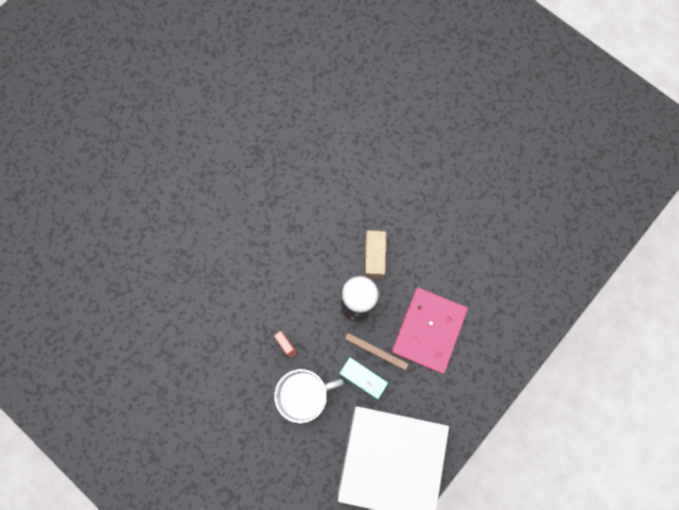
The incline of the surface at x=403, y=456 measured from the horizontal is 0°.
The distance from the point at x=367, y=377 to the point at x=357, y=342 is 5.9 cm.
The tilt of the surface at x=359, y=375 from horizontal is 1°.
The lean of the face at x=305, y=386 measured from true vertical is 90°.
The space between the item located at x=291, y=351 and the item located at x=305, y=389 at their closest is 2.6 cm.
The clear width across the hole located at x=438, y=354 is 1.3 cm.
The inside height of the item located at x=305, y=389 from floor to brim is 5.9 cm.
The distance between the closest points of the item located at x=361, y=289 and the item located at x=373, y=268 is 2.5 cm.
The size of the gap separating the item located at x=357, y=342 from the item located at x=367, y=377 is 2.4 cm.
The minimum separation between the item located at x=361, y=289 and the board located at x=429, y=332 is 5.6 cm.
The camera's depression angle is 76°.
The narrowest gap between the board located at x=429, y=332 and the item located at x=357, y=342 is 0.7 cm.
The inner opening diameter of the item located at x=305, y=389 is 7.6 cm.
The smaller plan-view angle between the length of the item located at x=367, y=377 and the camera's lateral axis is 33°.
